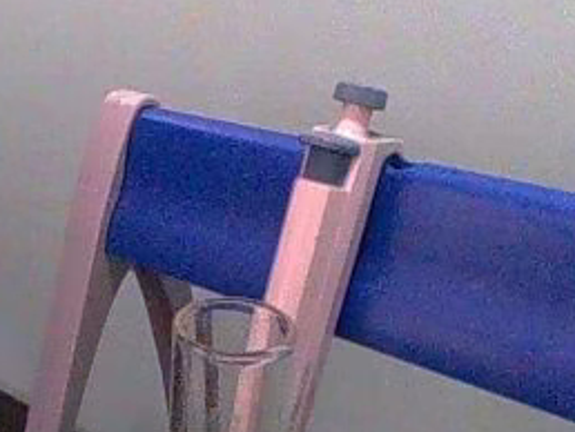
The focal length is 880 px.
Depth of the spot at pixel (375, 103) from the viewer in centimeters? Use a full sentence.
=> Relative to the camera, the spot at pixel (375, 103) sits at a depth of 30.6 cm.
What is the depth value of the spot at pixel (56, 23) in centimeters? Use a full sentence.
=> As far as I can tell, the spot at pixel (56, 23) is 55.9 cm from the camera.
Camera distance of the spot at pixel (406, 368) in centimeters? Tell me briefly.
=> The depth of the spot at pixel (406, 368) is 46.4 cm.
What's the camera's distance to the spot at pixel (524, 214) in centimeters? Use a full sentence.
=> The estimated depth of the spot at pixel (524, 214) from the camera is 29.5 cm.
How far from the spot at pixel (170, 119) is the spot at pixel (112, 65) in centimeters? Use a full sentence.
=> distance from the spot at pixel (112, 65) to the spot at pixel (170, 119) is roughly 17.5 cm
